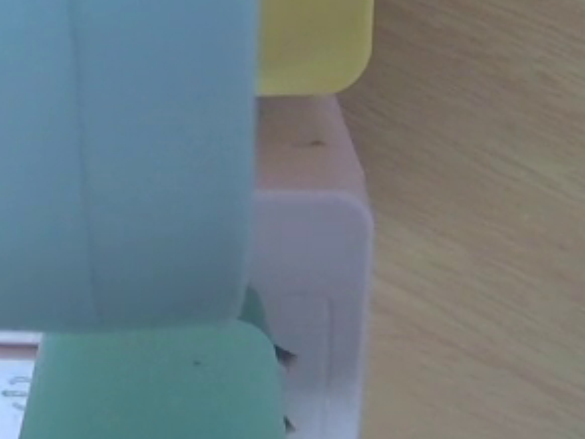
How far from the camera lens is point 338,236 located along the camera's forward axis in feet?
0.33

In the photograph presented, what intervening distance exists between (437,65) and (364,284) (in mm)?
89

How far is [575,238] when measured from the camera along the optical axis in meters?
0.20

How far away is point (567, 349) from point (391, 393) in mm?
44

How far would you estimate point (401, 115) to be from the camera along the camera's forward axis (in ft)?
0.60

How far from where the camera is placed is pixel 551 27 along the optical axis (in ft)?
0.58

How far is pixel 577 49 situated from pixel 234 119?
157mm

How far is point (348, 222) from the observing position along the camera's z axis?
0.323 ft

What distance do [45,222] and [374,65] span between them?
147 millimetres

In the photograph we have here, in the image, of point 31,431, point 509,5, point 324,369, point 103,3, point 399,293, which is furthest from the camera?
point 399,293

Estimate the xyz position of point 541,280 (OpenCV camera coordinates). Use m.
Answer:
(0.058, 0.014, 0.200)

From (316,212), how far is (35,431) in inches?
1.67

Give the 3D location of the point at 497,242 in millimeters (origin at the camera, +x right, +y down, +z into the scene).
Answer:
(47, 5, 196)

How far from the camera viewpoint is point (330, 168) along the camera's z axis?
102 millimetres

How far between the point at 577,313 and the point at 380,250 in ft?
0.16

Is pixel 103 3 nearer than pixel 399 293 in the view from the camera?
Yes

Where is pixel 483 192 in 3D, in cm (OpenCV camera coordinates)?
(4.2, -0.6, 19.1)

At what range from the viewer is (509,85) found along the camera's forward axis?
181 millimetres

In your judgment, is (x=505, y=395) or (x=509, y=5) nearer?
(x=509, y=5)

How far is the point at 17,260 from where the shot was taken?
0.126ft

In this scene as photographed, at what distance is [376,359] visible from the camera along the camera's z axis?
0.682 ft

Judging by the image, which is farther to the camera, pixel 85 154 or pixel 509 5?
pixel 509 5

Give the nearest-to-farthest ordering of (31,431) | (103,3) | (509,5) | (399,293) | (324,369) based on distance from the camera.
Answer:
(103,3), (31,431), (324,369), (509,5), (399,293)
